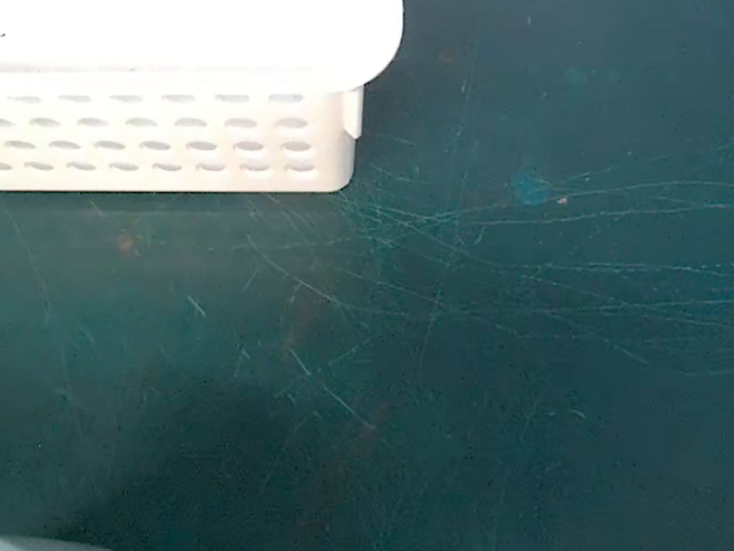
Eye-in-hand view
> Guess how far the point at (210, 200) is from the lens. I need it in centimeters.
27 cm from the camera.
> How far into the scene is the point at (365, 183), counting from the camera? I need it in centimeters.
Maybe 27 cm.
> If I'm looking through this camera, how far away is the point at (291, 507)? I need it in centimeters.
The depth is 24 cm.
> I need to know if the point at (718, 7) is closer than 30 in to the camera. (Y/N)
Y
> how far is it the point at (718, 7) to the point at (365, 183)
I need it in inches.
roughly 6 in
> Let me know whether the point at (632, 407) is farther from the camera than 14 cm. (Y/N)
Y
